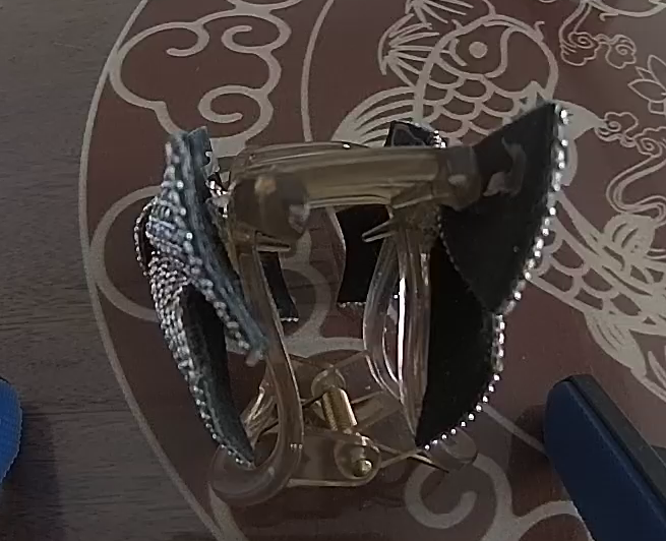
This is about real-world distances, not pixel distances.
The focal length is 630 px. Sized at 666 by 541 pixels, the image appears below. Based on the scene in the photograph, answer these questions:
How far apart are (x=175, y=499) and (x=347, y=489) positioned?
0.032 metres

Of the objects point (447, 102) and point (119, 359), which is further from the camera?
point (447, 102)

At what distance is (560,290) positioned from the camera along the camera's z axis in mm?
138

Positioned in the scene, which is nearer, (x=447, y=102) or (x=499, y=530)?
(x=499, y=530)

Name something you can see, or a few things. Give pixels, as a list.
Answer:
- glass-topped table (7, 67)

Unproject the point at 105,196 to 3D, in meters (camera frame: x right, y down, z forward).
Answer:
(-0.054, -0.017, 0.141)

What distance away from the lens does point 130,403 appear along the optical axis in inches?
4.67

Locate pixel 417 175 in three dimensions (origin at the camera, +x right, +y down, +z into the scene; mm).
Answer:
(12, -13, 86)

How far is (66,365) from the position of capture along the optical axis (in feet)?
0.396

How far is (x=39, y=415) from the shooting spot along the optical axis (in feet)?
0.377

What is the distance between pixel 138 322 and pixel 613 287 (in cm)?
10.8

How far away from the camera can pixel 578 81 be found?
0.565ft

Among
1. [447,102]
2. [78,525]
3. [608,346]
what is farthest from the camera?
[447,102]

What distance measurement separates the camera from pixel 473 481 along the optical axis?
11.6 cm

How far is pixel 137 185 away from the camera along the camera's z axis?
14.3cm

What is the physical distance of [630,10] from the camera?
196 millimetres

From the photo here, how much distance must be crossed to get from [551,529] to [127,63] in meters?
0.156

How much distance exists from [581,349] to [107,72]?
0.462ft
